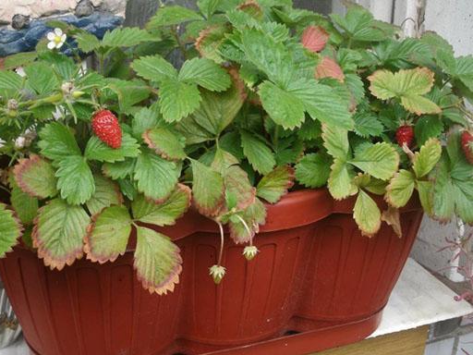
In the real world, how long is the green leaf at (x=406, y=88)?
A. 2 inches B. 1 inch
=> A
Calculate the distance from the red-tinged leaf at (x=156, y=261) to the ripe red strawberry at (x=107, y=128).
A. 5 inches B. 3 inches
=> B
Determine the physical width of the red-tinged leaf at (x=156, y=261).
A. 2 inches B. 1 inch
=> B
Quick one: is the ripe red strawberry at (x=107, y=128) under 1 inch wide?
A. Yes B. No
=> A
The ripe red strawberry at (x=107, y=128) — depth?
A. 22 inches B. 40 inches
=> A
